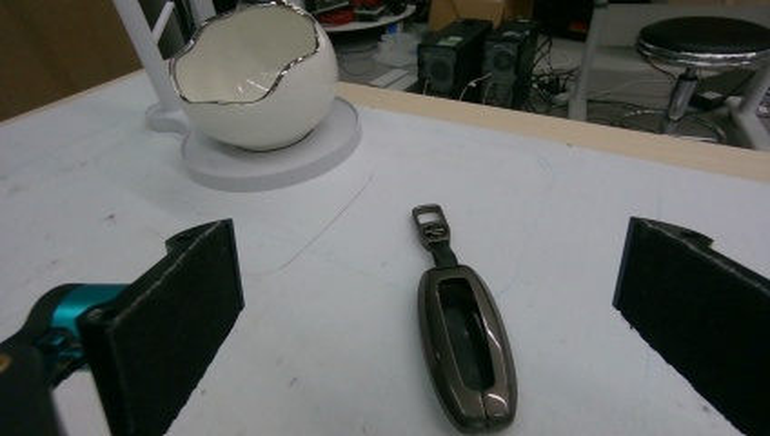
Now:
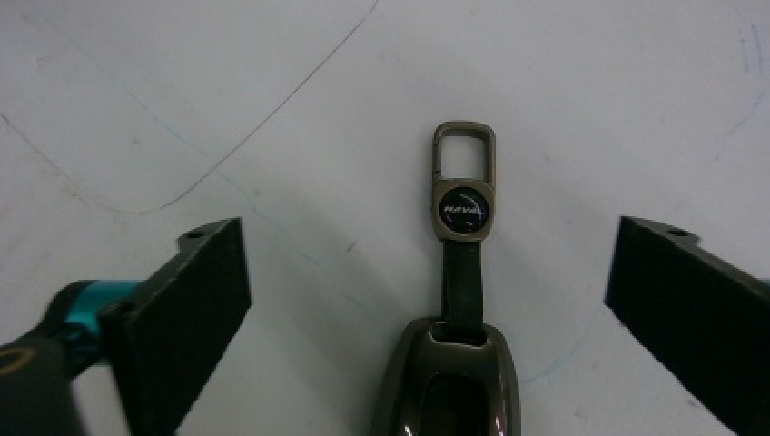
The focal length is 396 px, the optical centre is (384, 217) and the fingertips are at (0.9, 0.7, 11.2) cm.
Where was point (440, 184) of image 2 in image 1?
[421, 226]
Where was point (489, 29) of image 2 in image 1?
[426, 177]
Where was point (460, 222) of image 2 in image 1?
[435, 234]
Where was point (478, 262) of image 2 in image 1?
[449, 248]
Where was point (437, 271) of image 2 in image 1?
[431, 262]
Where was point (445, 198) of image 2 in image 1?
[425, 229]
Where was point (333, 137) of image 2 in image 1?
[363, 225]
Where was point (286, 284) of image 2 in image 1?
[352, 285]
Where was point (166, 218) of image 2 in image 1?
[282, 273]
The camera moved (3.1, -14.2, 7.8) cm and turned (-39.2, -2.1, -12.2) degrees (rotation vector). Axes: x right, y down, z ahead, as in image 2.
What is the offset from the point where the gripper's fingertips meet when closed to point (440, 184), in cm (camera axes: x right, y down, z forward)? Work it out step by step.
In image 1: (421, 226)
Lens distortion: small
With the camera's turn undone = (421, 226) rotated by (39.2, 2.1, 12.2) degrees = (479, -76)
Parallax in y = -76 - 184 = -260 px
Pixels from centre = -76 - 217 = -293 px
Depth = (focal length × move down - pixels from centre × move ahead) / parallax = (396 × (-14.2) - (-293) × 7.8) / (-260) = (-5623.2 - (-2285.4)) / (-260) = -3337.8 / (-260) = 12.8 cm
Right of the camera = (x - centre x) × depth / focal length = (440 - 384) × 12.8 / 396 = 1.8 cm
Down from the camera = (y - centre y) × depth / focal length = (184 - 217) × 12.8 / 396 = -1.1 cm
Offset = (right, down, depth) - fingertips = (1.8, -1.1, 12.8) - (0.9, 0.7, 11.2) = (0.9, -1.8, 1.6) cm
Is that point where the fingertips would close? no
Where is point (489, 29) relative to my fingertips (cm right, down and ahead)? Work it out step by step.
In image 1: (426, 177)
Lens distortion: small
With the camera's turn undone = (426, 177) rotated by (39.2, 2.1, 12.2) degrees = (509, -158)
Parallax in y = -158 - 29 = -187 px
Pixels from centre = -158 - 217 = -375 px
Depth = (focal length × move down - pixels from centre × move ahead) / parallax = (396 × (-14.2) - (-375) × 7.8) / (-187) = (-5623.2 - (-2925)) / (-187) = -2698.2 / (-187) = 14.4 cm
Right of the camera = (x - centre x) × depth / focal length = (489 - 384) × 14.4 / 396 = 3.8 cm
Down from the camera = (y - centre y) × depth / focal length = (29 - 217) × 14.4 / 396 = -6.8 cm
Offset = (right, down, depth) - fingertips = (3.8, -6.8, 14.4) - (0.9, 0.7, 11.2) = (2.9, -7.5, 3.2) cm
Is that point where the fingertips would close? no
